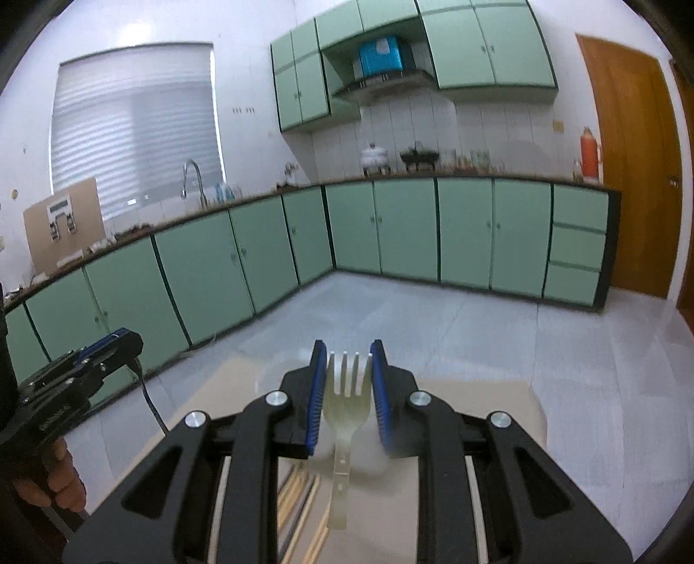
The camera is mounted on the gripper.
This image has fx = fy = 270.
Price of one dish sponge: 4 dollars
Am I right that the pale fork at <341, 397> is closer to the camera than the point at <149, 126>, or not? Return JSON.
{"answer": true}
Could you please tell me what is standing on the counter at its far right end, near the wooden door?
It is a tall orange-red container shaped like a flask.
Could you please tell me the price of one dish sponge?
One dish sponge costs 4 dollars.
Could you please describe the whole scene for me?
The view shows a kitchen with pale green cabinets along the walls, a window with closed blinds and a light, shiny floor. In the foreground, a black gripper holds a pale fork above a beige surface with some thin sticks on it. A hand holding another black device is visible at the left.
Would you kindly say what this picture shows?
It shows a gripper holding a pale fork in a kitchen with green cabinets.
Q: distance between the point at <327, 309> and the beige table at <485, 395> (metres)? Roughly is fine. Return JSON.
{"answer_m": 1.4}
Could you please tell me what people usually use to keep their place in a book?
A bookmark.
